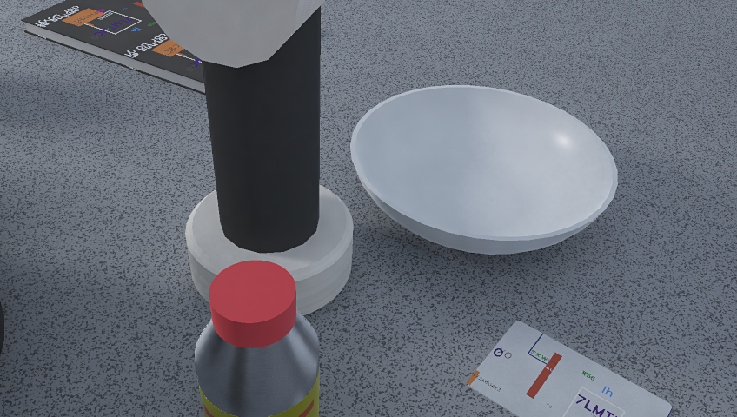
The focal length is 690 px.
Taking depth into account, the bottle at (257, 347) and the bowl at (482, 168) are 27.5 cm apart.
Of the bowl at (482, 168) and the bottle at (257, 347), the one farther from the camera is the bowl.
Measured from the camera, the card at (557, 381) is 34.3 cm away.
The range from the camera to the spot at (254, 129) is 30.5 cm.
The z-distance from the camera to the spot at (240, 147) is 31.3 cm.
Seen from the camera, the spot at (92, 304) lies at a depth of 36.7 cm.
